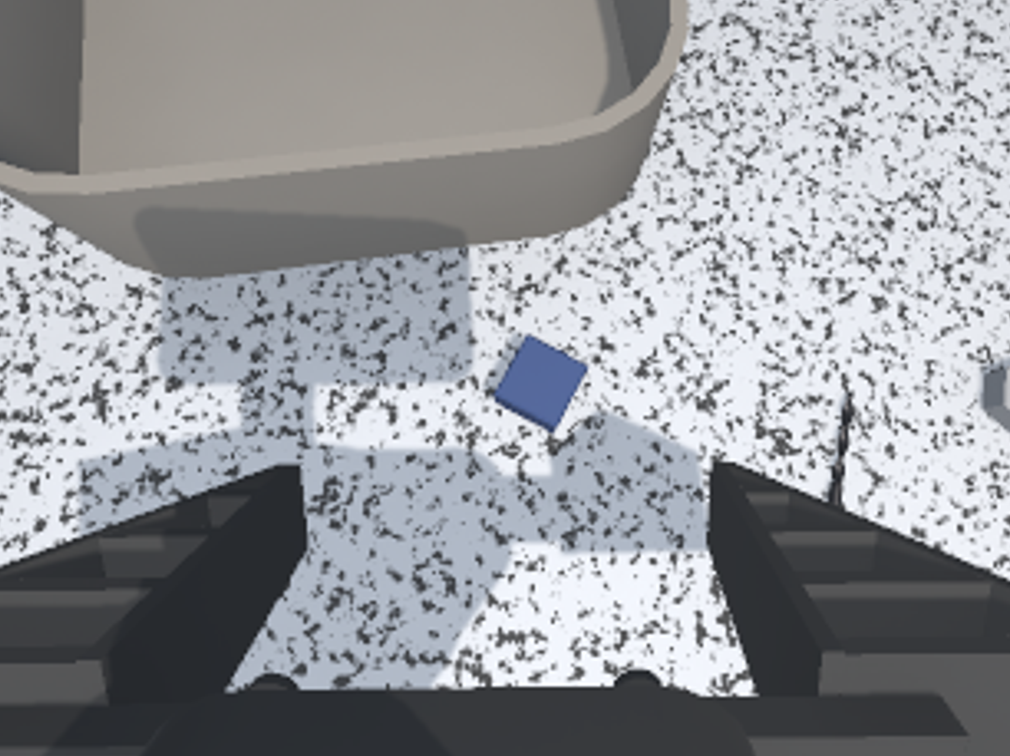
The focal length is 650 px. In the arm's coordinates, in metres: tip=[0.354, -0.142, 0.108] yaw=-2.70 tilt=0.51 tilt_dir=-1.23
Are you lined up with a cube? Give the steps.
Cube: at (539, 384)
Going straight down, the gripper lands at: (514, 503)
Error right in the picture ≈ 0.006 m
Error up in the picture ≈ 0.030 m
Picture right, in the arm's axes = (cos(yaw), sin(yaw)) = (cos(-2.70), sin(-2.70)) = (-0.904, -0.427)
Picture up, in the arm's axes = (-sin(yaw), cos(yaw)) = (0.427, -0.904)
Move = error right × picture right + error up × picture up = 0.006 × (-0.904, -0.427) + 0.030 × (0.427, -0.904) = (0.007, -0.030) m
New position = tip + move = (0.354, -0.142) + (0.007, -0.030) = (0.361, -0.172) m
Distance to move = √(0.007² + (-0.030)²) = 0.031 m
Lined up (within 0.02 m)? 0.031 ≥ 0.02, so no
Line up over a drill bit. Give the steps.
Drill bit: at (843, 447)
Going straight down, the gripper lands at: (514, 503)
Error right in the picture ≈ 0.095 m
Error up in the picture ≈ 0.015 m
Picture right, in the arm's axes = (cos(yaw), sin(yaw)) = (cos(-2.70), sin(-2.70)) = (-0.904, -0.427)
Picture up, in the arm's axes = (-sin(yaw), cos(yaw)) = (0.427, -0.904)
Move = error right × picture right + error up × picture up = 0.095 × (-0.904, -0.427) + 0.015 × (0.427, -0.904) = (-0.079, -0.054) m
New position = tip + move = (0.354, -0.142) + (-0.079, -0.054) = (0.275, -0.196) m
Distance to move = √((-0.079)² + (-0.054)²) = 0.096 m
Lined up to begin with (within 0.02 m)? 0.096 ≥ 0.02, so no
